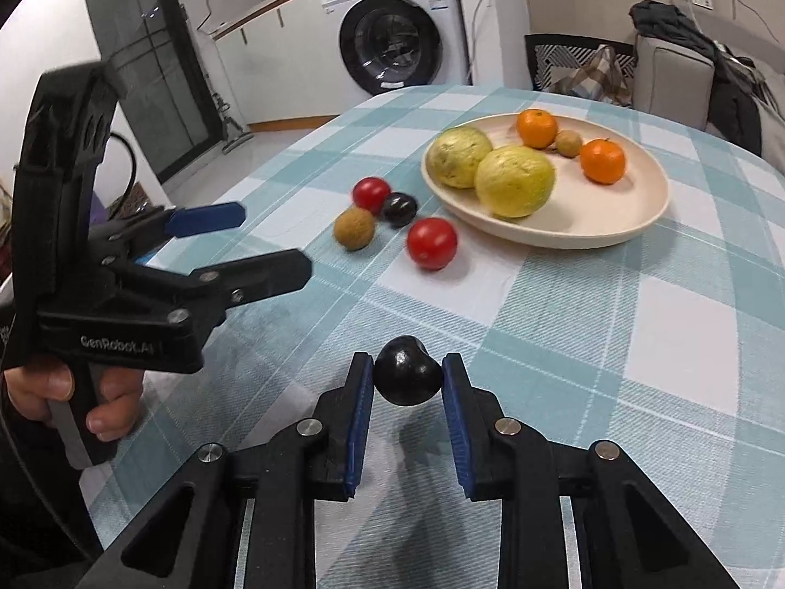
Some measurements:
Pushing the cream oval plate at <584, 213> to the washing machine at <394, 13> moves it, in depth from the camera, farther
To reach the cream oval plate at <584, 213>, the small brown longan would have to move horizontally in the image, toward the right.
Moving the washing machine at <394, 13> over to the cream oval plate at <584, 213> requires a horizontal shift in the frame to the right.
